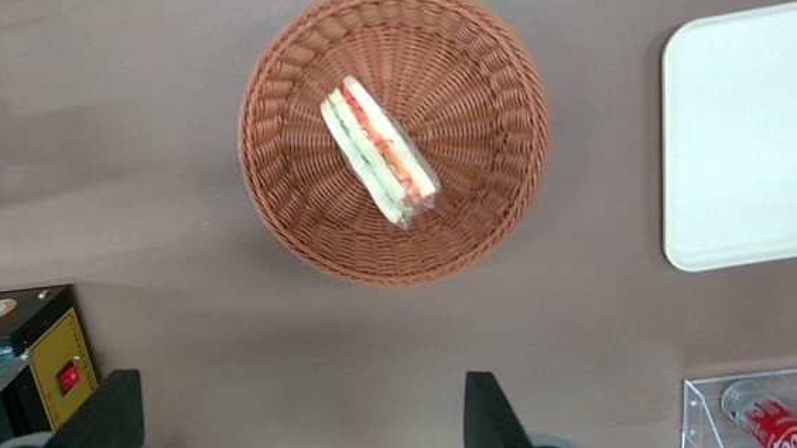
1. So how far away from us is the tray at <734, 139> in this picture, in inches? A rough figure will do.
The depth is 22 in.
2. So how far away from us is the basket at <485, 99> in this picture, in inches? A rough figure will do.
The depth is 21 in.
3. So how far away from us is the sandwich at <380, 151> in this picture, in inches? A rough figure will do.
The depth is 19 in.
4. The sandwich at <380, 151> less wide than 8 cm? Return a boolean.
True
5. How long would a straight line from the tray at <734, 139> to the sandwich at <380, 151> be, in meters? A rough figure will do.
About 0.38 m.
